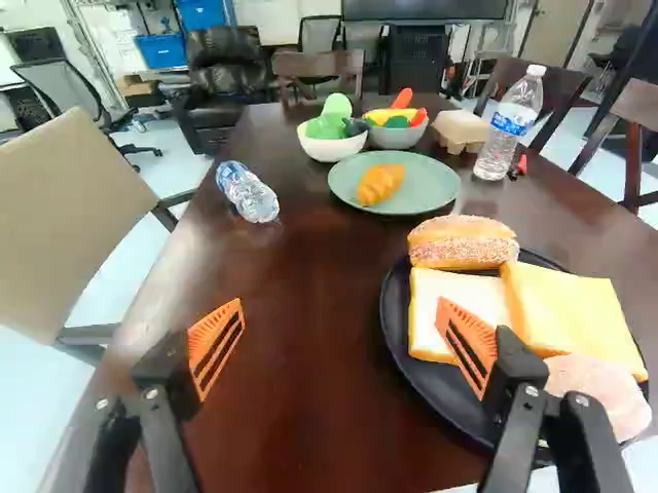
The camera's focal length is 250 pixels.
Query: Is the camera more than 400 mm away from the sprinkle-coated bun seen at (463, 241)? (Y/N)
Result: N
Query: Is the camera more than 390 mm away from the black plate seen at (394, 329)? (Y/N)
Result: N
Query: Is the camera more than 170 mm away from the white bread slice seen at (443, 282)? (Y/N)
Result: Y
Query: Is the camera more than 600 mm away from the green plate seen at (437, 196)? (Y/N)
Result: N
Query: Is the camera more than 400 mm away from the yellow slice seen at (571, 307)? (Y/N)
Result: N
